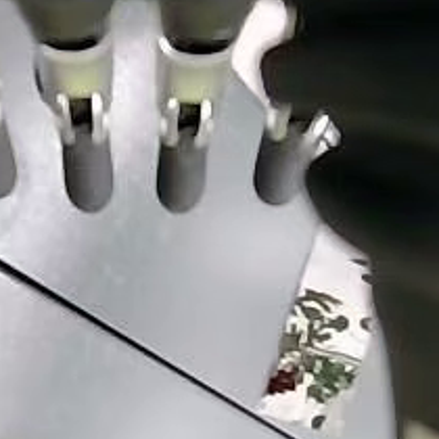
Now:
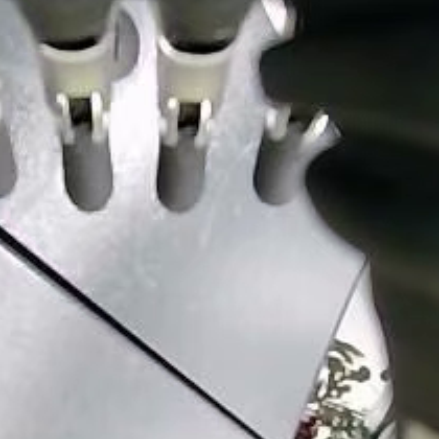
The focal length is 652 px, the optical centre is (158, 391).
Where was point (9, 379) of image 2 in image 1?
[5, 376]
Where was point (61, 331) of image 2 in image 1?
[47, 331]
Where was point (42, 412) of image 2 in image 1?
[35, 400]
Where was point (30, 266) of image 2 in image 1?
[13, 276]
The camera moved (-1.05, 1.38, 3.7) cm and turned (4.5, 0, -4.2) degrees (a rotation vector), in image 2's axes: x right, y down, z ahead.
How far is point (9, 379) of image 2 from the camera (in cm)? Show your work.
Match in image 1: (5, 376)
Lens distortion: small
Corrected for the turn = (5, 376) rotated by (-4.5, 0, 4.2) degrees = (5, 416)
Shift in y = 416 - 379 = 37 px
Pixels from centre = 416 - 391 = 25 px
Depth = (focal length * move down - pixels from centre * move ahead) / shift = (652 * 1.38 - 25 * 3.7) / 37 = (899.76 - 92.5) / 37 = 807.26 / 37 = 21.8 cm
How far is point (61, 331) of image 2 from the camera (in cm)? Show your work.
Match in image 1: (47, 331)
Lens distortion: small
Corrected for the turn = (47, 331) rotated by (-4.5, 0, 4.2) degrees = (50, 374)
Shift in y = 374 - 331 = 43 px
Pixels from centre = 374 - 391 = -17 px
Depth = (focal length * move down - pixels from centre * move ahead) / shift = (652 * 1.38 - (-17) * 3.7) / 43 = (899.76 - (-62.9)) / 43 = 962.66 / 43 = 22.4 cm
